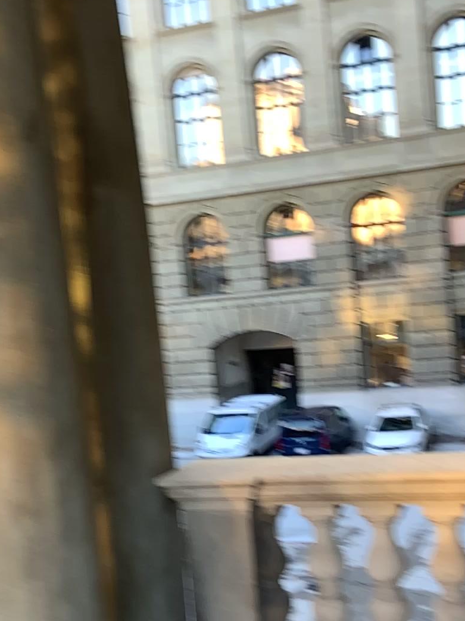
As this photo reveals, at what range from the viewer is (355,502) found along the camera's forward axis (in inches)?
132

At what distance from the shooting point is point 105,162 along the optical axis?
11.7 feet

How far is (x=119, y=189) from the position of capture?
141 inches

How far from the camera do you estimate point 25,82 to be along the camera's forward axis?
3.01 m

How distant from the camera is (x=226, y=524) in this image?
342cm

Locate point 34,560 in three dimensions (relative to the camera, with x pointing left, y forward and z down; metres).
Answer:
(0.62, 2.94, 0.78)

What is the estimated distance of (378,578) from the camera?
337 cm

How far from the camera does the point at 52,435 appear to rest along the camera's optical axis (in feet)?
9.78

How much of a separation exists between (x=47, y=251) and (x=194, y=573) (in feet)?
4.48

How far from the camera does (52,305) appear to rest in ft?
9.90

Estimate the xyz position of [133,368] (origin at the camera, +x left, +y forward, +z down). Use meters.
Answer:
(0.38, 3.60, 0.22)

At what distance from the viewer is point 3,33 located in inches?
117

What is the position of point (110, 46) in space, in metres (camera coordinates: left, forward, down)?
(0.47, 3.66, -1.01)
